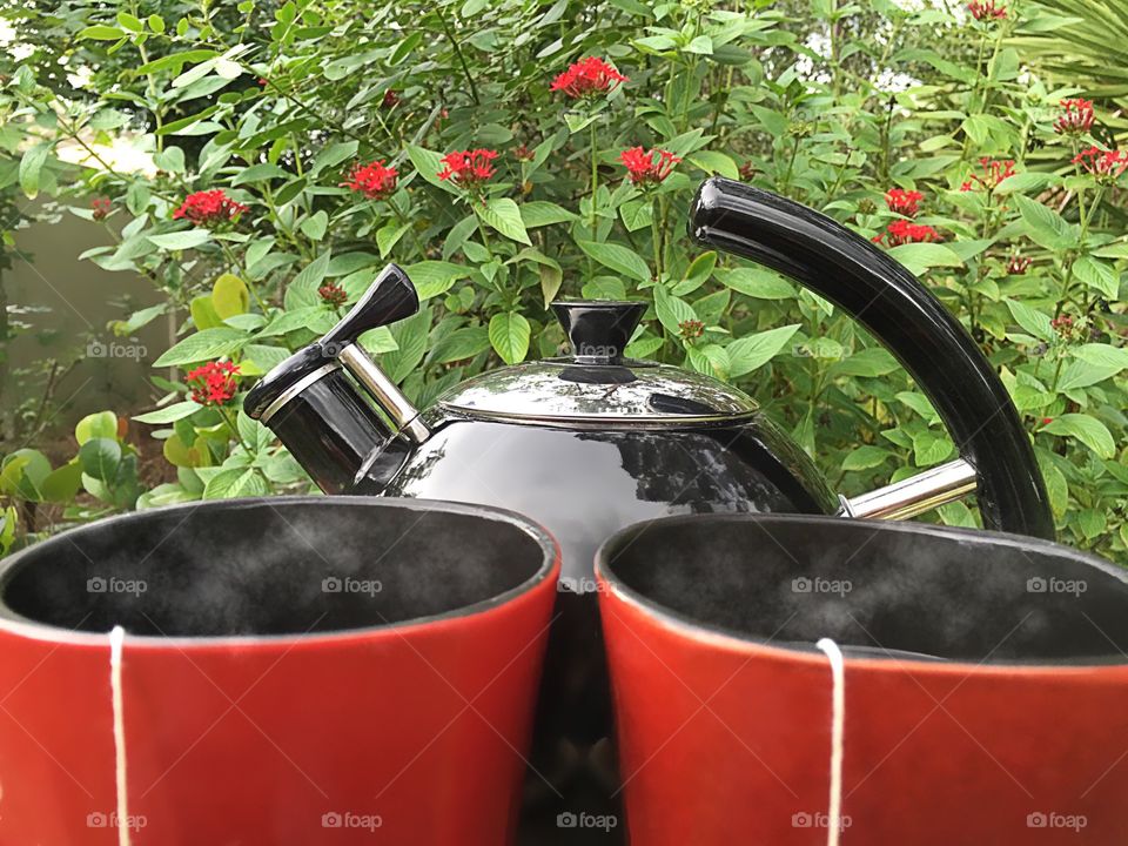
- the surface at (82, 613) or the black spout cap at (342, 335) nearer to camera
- the surface at (82, 613)
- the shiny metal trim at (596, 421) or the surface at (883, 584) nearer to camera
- the surface at (883, 584)
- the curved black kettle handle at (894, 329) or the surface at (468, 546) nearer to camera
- the surface at (468, 546)
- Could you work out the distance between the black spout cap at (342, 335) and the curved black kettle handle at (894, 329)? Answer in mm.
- 186 mm
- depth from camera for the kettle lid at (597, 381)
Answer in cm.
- 49.4 cm
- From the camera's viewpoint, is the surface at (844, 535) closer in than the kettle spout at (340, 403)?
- yes
